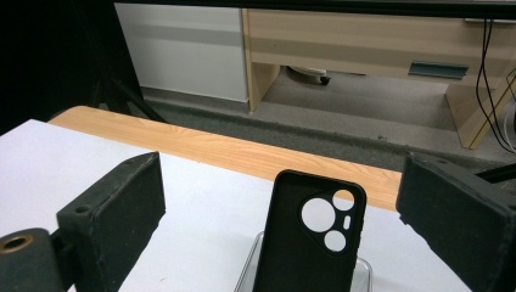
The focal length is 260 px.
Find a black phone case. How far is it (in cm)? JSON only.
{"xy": [299, 265], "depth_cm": 22.6}
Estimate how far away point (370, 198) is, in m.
0.377
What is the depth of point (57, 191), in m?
0.389
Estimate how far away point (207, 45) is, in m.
1.443
